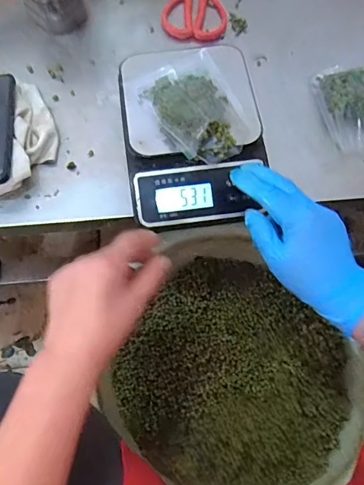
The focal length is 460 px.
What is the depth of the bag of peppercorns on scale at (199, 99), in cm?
49.2
